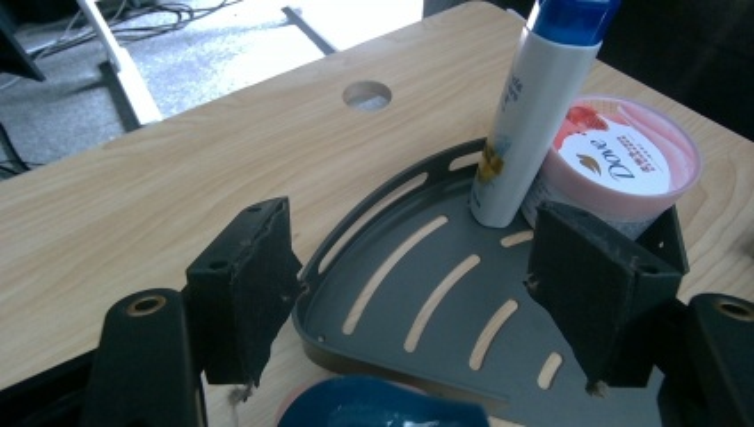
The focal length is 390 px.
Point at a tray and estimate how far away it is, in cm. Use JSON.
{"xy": [417, 314], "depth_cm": 25.4}
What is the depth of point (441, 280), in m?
0.27
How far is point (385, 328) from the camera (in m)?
0.25
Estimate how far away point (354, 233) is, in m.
0.28
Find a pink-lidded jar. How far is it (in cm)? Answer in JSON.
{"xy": [621, 166], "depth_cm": 23.7}
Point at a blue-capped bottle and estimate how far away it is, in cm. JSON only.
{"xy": [566, 24], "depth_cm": 17.2}
